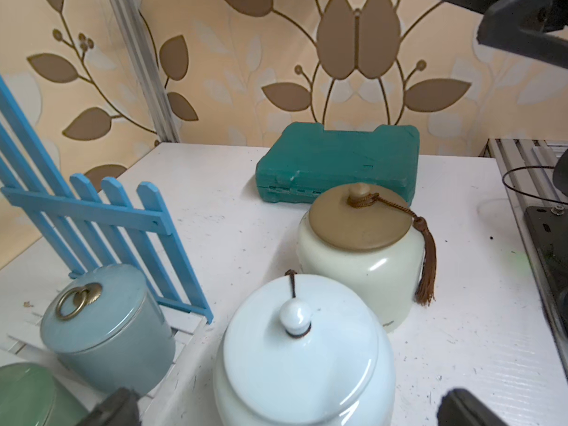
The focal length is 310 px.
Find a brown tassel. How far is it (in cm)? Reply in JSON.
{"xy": [425, 297], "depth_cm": 33.1}
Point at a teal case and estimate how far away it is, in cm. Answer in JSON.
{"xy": [313, 161], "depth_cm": 48.9}
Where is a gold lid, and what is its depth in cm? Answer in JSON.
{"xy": [359, 229], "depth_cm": 27.7}
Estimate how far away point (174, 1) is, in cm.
62.7
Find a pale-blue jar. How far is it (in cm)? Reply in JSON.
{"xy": [104, 328], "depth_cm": 23.2}
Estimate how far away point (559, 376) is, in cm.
27.2
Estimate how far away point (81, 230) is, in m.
0.33
